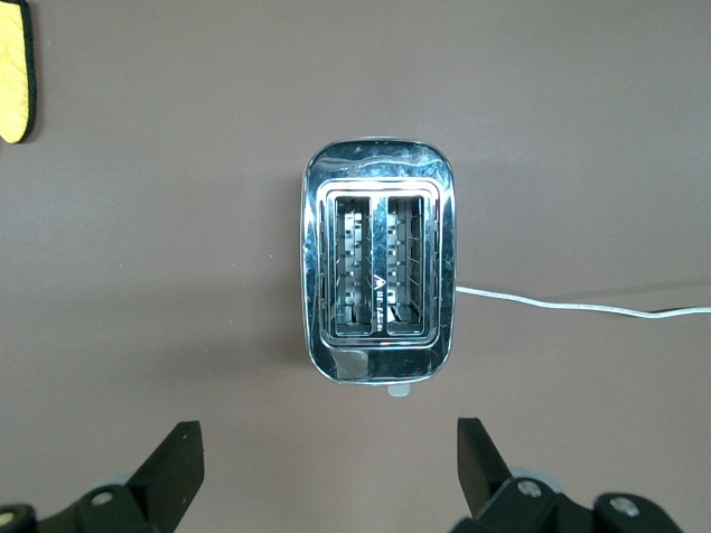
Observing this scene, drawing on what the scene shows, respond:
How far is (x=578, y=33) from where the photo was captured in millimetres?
579

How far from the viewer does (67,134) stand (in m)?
0.582

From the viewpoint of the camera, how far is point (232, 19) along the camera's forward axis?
571 mm

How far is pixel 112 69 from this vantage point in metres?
0.575

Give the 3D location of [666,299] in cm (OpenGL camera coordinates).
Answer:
(45.1, -4.8, -61.9)

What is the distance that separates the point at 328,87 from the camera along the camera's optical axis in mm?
581

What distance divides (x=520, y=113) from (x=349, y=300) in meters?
0.361

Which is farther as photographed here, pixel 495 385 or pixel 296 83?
pixel 495 385

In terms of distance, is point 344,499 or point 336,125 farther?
point 344,499

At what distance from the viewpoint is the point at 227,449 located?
0.630 metres

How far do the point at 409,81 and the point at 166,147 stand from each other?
1.115 ft

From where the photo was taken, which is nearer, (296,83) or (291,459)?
(296,83)

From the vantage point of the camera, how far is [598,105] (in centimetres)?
59.0

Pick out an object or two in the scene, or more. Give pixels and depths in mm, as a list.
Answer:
- toaster (379, 269): 431 mm

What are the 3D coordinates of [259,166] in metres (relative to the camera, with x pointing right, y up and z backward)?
(-0.131, 0.136, -0.590)

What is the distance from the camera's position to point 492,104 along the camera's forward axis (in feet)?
1.928

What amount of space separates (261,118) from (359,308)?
30.4 cm

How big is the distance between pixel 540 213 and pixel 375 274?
1.002 ft
